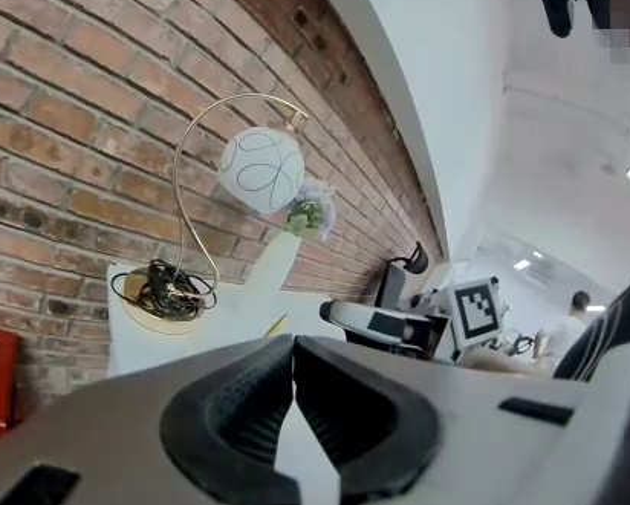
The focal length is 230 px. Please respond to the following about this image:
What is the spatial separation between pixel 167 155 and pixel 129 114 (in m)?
0.097

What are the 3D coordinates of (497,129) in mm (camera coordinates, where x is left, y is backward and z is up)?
(-1864, -1807, 1160)

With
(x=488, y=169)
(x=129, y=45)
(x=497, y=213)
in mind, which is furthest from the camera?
(x=497, y=213)

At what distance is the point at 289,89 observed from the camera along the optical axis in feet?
1.410

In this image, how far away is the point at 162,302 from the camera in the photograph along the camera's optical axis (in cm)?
31.7

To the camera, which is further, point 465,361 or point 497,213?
point 497,213

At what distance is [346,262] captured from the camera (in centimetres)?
102.4

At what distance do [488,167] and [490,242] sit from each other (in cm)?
418.8

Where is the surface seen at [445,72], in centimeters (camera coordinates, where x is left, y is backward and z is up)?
(-45.9, -59.2, 58.7)

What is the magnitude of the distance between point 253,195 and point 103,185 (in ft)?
0.882

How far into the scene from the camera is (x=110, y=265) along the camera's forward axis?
346 millimetres

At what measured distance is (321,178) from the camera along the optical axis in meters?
0.646

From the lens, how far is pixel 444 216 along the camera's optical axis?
1377 millimetres

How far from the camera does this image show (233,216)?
503mm

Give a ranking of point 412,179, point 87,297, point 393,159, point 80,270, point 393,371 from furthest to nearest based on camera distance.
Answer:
point 412,179, point 393,159, point 87,297, point 80,270, point 393,371

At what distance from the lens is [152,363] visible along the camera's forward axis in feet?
0.845

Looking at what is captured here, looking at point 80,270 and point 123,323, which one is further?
point 80,270

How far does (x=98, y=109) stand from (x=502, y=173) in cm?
395.7

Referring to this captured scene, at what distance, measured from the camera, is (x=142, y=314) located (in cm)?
30.0

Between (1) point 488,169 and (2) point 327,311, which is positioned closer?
(2) point 327,311

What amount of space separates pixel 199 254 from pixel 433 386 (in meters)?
0.519

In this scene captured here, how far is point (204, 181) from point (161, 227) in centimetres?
12.6

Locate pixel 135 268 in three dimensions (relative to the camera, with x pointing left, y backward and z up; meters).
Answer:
(0.358, -0.388, -0.042)
